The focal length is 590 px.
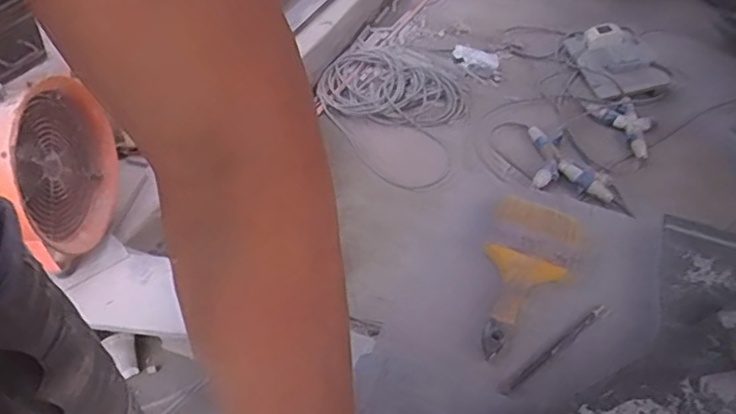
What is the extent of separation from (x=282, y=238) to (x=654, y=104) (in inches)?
93.77

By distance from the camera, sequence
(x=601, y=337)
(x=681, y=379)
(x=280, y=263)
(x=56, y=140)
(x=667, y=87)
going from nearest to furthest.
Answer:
(x=280, y=263), (x=681, y=379), (x=601, y=337), (x=56, y=140), (x=667, y=87)

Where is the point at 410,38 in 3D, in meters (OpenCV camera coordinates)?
(0.203, -0.801, 2.860)

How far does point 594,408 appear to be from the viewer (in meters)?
0.51

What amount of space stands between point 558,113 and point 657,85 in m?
0.46

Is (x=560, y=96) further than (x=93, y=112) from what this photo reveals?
Yes

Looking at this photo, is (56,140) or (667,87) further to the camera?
(667,87)

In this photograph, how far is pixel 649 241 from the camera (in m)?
0.72

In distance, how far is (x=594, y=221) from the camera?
74.8cm

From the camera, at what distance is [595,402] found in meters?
0.51

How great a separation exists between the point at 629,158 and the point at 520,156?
1.354 ft

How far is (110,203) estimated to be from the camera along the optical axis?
141.1cm

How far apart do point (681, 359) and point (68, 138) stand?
1.25 meters

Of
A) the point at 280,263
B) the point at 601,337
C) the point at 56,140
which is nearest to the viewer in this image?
the point at 280,263

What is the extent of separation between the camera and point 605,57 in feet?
8.48

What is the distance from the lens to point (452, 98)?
2407mm

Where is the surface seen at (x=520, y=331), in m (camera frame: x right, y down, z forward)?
(0.159, 0.129, 0.608)

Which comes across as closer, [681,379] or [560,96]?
[681,379]

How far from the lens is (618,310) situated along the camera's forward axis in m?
0.63

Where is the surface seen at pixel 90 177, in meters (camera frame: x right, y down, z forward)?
(-0.634, -0.065, 1.369)

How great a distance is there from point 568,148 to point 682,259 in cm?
164.5

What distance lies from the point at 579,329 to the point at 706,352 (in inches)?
4.66

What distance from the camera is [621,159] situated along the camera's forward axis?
2.22 m
